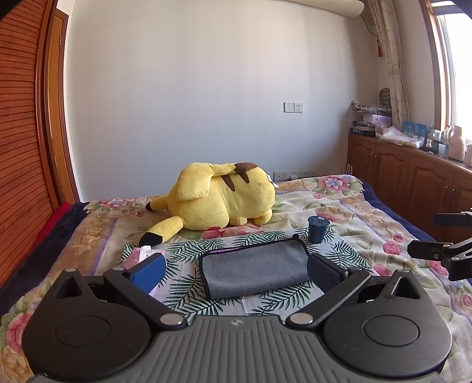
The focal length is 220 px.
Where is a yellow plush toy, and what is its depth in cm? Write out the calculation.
Pixel: (209, 196)
Edges: (197, 162), (209, 227)
Apparent size = √((209 − 197)² + (227 − 162)²) = 66 px
Physical size ≈ 22.6 cm
Depth = focal length × physical size ÷ apparent size = 220 × 22.6 ÷ 66 = 75.3 cm
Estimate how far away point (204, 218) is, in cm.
71.7
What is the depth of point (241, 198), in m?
0.755
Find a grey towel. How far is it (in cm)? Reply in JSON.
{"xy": [262, 267], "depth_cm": 52.6}
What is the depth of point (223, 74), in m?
1.457
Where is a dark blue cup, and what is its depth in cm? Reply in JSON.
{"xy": [318, 225], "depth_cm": 60.5}
